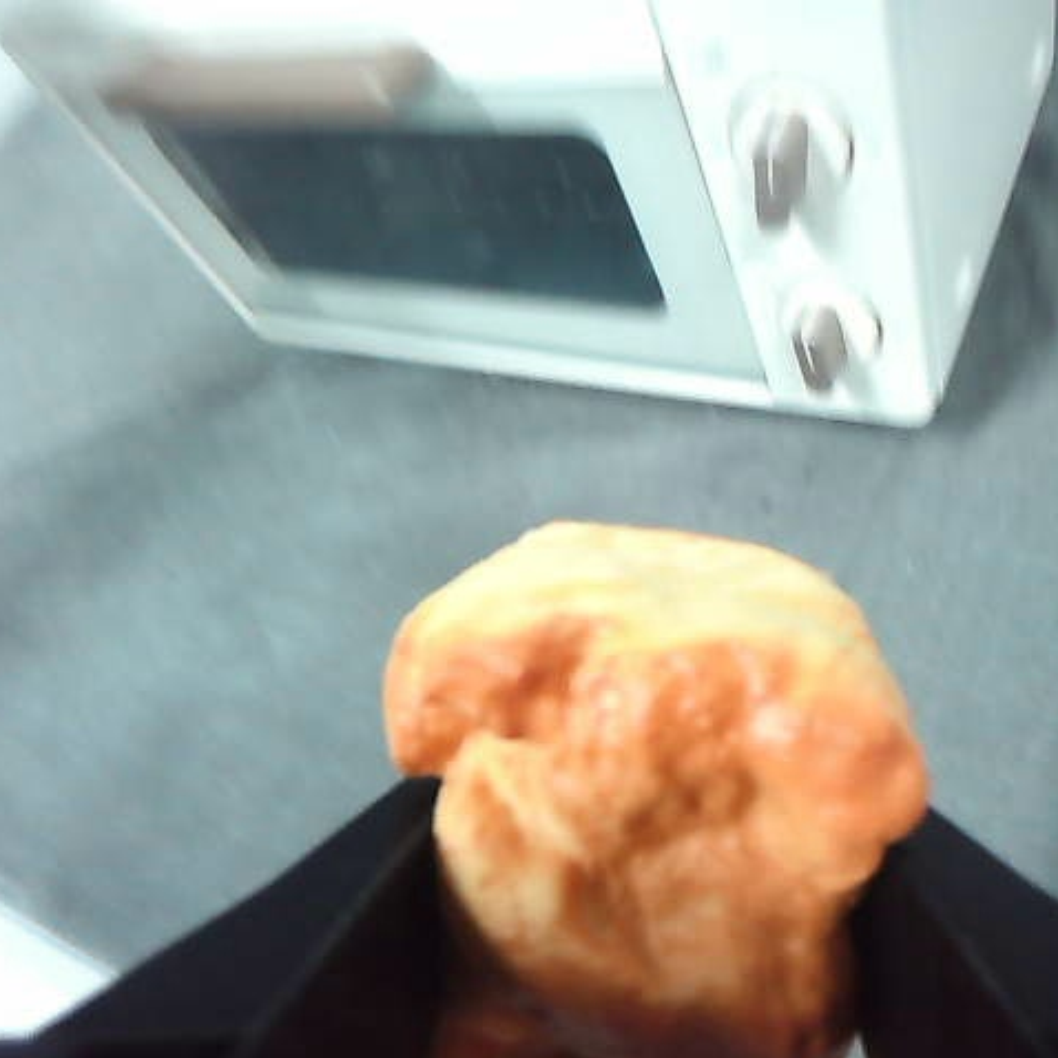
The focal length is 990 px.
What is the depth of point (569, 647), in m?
0.088
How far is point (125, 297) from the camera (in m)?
0.643
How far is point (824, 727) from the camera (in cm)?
8.1
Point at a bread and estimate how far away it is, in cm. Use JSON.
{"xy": [658, 755], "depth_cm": 8.1}
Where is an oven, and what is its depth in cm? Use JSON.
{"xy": [583, 200], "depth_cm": 35.3}
